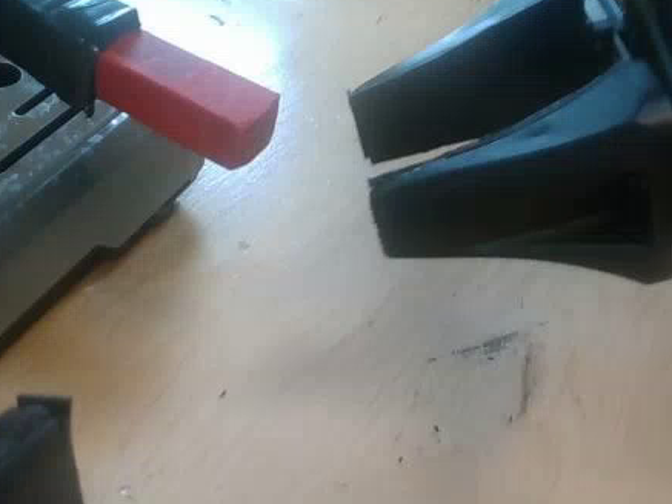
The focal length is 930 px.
In this image, the depth of the point at (325, 174) is roughly 47.6 centimetres.
The distance between the camera and the red block @ (191, 100) comes out to 24.9 centimetres.
From the wooden table @ (323, 361) to the point at (511, 171) it is 18.6 centimetres.
The actual distance between the point at (299, 391) and the red block @ (191, 100) is close to 16.0 centimetres.
Looking through the camera, the point at (26, 195) is about 35.0 centimetres away.
The range from the camera to the point at (299, 391) is 37.5 centimetres.
